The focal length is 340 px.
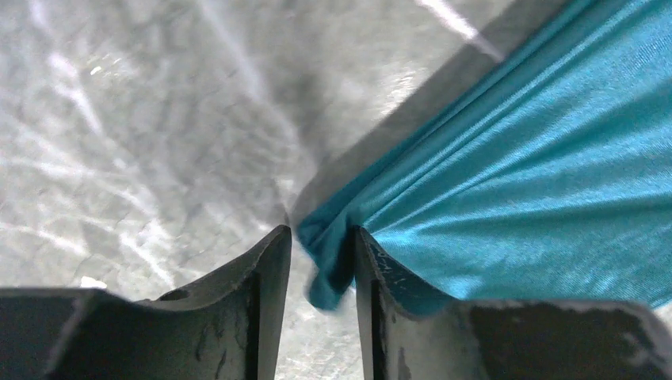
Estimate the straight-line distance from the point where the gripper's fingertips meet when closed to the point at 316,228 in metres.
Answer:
0.005

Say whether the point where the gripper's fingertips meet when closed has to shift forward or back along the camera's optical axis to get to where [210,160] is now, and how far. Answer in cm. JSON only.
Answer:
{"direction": "back", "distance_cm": 2.0}

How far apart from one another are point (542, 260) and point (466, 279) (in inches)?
1.67

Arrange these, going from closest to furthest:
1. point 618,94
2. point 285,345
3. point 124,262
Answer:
point 618,94 → point 124,262 → point 285,345

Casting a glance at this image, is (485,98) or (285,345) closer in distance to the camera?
(485,98)

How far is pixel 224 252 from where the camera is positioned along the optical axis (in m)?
0.16

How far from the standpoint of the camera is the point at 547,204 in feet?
0.51

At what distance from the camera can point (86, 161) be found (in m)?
0.12

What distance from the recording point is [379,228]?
6.08 inches

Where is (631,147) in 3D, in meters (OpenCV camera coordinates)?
(0.126, -0.019, 0.144)

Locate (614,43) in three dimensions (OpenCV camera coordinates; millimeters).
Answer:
(97, -52, 117)

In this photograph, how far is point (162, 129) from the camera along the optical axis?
12.0cm

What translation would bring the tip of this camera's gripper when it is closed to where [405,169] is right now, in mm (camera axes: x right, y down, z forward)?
(34, -26, -13)

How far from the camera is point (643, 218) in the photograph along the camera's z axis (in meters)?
0.17

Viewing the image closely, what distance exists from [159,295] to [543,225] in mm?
194

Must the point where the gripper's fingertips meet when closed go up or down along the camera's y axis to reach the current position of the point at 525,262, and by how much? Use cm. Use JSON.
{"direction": "down", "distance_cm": 2.0}

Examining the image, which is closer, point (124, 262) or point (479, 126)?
point (479, 126)

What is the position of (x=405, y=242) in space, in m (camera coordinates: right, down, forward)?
(0.034, 0.024, 0.164)

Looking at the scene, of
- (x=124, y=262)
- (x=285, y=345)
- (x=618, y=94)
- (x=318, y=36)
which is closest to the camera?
(x=318, y=36)

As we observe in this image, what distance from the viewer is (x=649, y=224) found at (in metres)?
0.18

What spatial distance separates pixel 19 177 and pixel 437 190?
0.528ft

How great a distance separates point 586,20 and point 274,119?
0.360ft

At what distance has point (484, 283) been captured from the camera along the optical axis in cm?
18.7

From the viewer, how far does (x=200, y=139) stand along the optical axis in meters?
0.12

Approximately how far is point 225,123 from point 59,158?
62 mm

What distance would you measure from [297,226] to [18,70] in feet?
0.35
